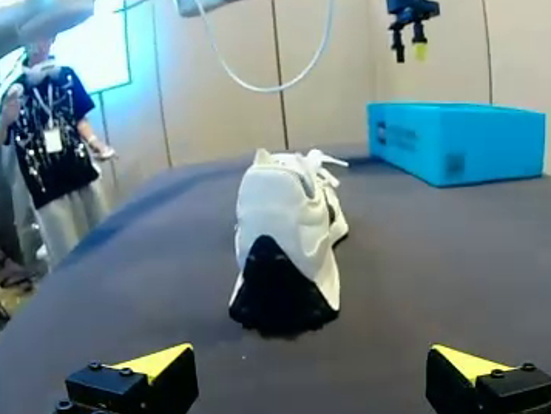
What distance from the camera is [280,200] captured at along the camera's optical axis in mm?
219

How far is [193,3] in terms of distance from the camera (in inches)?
26.08

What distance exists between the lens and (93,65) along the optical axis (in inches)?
61.83

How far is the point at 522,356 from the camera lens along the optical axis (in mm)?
158

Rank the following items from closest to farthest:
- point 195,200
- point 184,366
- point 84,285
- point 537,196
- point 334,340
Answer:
point 184,366 → point 334,340 → point 84,285 → point 537,196 → point 195,200

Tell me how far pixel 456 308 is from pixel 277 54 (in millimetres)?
1952

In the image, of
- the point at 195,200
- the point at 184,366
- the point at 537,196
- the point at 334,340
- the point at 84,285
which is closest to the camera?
the point at 184,366

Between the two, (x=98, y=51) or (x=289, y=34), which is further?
(x=289, y=34)

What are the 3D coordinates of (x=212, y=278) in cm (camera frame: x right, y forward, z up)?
(-6.8, 33.2, -7.4)

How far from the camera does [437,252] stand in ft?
1.039

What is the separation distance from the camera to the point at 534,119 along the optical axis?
492 millimetres

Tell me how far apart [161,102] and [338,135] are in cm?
118.3

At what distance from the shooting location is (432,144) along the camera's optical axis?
0.515 metres

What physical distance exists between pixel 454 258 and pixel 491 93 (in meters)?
2.134

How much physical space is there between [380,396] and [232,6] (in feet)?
7.057

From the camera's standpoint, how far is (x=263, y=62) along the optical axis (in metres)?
1.892

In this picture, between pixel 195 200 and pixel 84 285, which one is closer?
pixel 84 285

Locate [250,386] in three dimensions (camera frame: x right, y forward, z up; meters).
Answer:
(-0.019, 0.189, -0.116)

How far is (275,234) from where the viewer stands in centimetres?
21.9

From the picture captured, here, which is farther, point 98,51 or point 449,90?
point 449,90

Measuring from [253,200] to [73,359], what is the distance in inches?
8.41

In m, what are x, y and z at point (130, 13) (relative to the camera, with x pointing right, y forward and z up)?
(-0.964, 1.675, 1.252)

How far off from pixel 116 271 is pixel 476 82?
7.477 feet
